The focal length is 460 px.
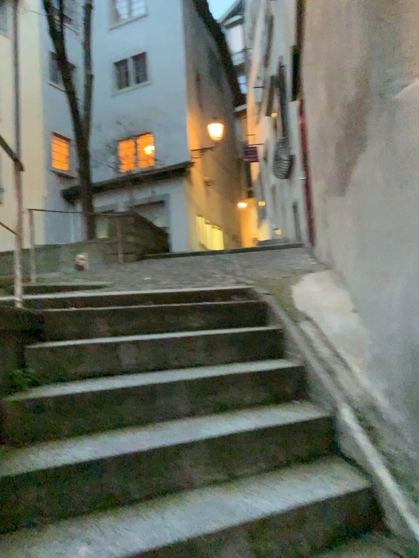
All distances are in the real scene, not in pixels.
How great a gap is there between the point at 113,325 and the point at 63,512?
121 centimetres

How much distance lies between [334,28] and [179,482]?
2698 mm

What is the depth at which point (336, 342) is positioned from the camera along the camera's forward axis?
8.19 ft

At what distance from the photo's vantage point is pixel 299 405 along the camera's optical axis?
2178mm

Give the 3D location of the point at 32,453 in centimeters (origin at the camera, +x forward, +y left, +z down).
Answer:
(171, 65, 67)

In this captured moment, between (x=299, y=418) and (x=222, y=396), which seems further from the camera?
(x=222, y=396)

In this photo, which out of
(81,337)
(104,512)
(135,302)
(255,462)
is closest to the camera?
(104,512)

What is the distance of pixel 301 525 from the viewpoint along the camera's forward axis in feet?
4.96

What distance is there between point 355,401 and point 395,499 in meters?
0.52

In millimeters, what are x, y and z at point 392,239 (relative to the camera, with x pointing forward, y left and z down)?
(1948, -774, -140)

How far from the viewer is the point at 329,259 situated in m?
3.88

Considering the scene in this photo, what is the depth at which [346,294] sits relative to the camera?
3.00 metres

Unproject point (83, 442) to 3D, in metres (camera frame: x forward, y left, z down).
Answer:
(1.80, 0.49, 0.66)

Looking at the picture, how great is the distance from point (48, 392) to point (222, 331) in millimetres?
1084

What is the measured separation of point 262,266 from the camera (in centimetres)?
462

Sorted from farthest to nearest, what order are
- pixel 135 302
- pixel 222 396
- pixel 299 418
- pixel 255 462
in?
pixel 135 302
pixel 222 396
pixel 299 418
pixel 255 462

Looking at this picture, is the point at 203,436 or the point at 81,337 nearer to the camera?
the point at 203,436

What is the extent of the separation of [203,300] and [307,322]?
0.72 m

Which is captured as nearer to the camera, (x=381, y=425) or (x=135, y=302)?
(x=381, y=425)

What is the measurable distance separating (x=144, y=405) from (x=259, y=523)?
74 cm

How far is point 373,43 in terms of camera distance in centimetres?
194

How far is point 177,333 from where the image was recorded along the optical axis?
2.65 meters

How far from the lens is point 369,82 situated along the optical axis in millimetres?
2068
